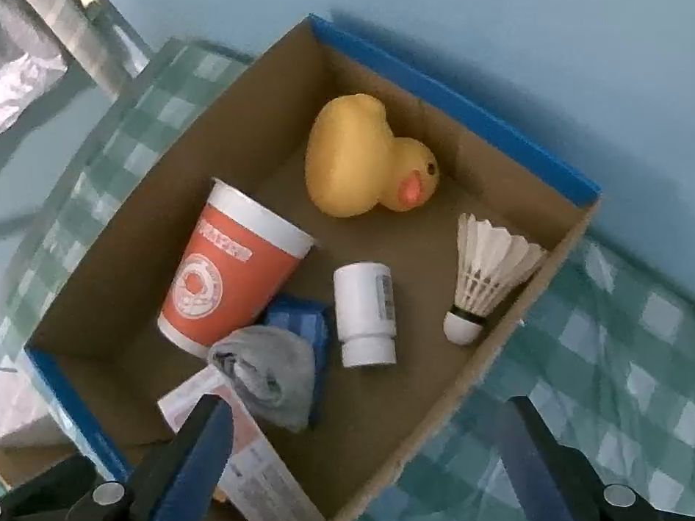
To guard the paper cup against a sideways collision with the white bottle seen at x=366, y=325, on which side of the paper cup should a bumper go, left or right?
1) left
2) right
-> 2)
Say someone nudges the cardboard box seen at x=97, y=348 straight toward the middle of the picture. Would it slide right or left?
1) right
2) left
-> 1)
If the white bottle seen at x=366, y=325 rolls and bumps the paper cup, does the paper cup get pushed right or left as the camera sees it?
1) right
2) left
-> 2)
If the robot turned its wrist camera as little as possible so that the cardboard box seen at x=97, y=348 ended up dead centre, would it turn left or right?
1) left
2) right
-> 1)
